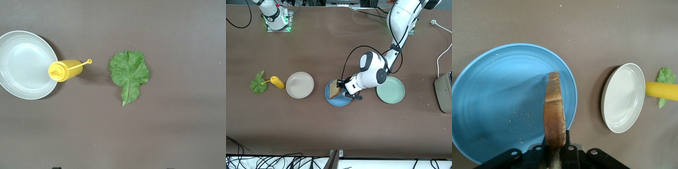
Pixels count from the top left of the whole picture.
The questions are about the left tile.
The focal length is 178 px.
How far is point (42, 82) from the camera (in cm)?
55.4
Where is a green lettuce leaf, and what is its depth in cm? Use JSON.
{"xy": [128, 73], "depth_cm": 53.3}
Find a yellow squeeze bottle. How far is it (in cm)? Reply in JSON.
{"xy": [64, 70], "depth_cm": 40.0}
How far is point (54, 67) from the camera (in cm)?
39.3
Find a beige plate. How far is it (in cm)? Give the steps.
Position in the image: (22, 64)
Edges: (23, 30), (23, 98)
Apparent size = 98 - 30 = 68 px
Physical size ≈ 20.2 cm
Distance from the camera = focal length × physical size / apparent size = 178 × 20.2 / 68 = 52.9 cm
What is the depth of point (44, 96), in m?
0.55
